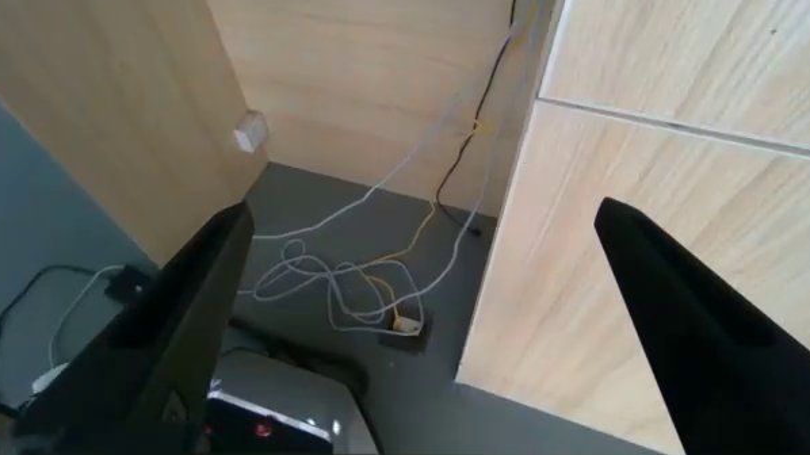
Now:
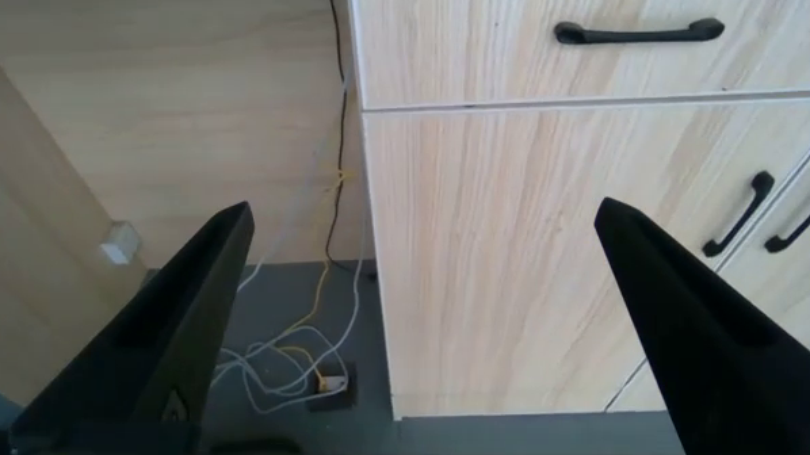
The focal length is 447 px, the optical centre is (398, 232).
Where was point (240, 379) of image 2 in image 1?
[324, 290]
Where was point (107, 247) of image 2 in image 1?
[239, 133]
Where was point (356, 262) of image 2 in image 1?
[467, 214]
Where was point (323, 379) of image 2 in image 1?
[398, 318]
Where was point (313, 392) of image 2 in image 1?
[387, 327]
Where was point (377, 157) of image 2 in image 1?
[533, 152]
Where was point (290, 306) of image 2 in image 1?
[387, 237]
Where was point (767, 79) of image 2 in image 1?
out of view
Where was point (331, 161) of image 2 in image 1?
[470, 106]
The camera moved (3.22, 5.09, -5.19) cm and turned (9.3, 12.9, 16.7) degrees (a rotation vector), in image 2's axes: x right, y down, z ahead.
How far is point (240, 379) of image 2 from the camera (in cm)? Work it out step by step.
In image 1: (324, 290)
Lens distortion: small
Corrected for the turn = (324, 290) rotated by (-9.3, -12.9, -16.7) degrees = (244, 408)
Parallax in y = 408 - 379 = 29 px
Pixels from centre = 408 - 232 = 176 px
Depth = (focal length * move down - pixels from centre * move ahead) / parallax = (447 * 5.09 - 176 * (-5.19)) / 29 = (2275.23 - (-913.44)) / 29 = 3188.67 / 29 = 110.0 cm
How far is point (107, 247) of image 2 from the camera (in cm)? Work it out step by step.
In image 1: (239, 133)
Lens distortion: small
Corrected for the turn = (239, 133) rotated by (-9.3, -12.9, -16.7) degrees = (104, 269)
Parallax in y = 269 - 247 = 22 px
Pixels from centre = 269 - 232 = 37 px
Depth = (focal length * move down - pixels from centre * move ahead) / parallax = (447 * 5.09 - 37 * (-5.19)) / 22 = (2275.23 - (-192.03)) / 22 = 2467.26 / 22 = 112.1 cm
